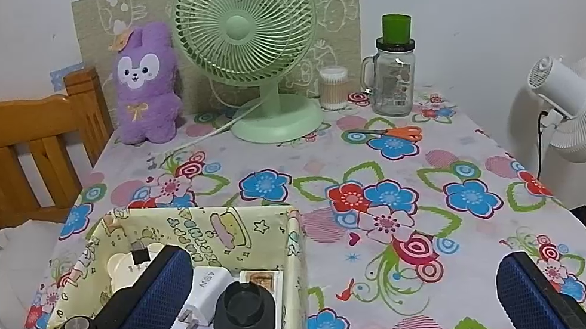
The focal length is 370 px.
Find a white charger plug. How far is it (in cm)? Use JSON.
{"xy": [204, 294], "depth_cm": 29.4}
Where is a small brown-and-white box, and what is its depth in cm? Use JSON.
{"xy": [262, 279], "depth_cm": 33.0}
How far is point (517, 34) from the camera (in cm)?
83.4
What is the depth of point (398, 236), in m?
0.420
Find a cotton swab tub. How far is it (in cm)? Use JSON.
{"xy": [334, 87], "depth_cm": 71.0}
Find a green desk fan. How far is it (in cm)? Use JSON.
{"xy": [246, 38], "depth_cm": 48.5}
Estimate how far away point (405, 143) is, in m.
0.604
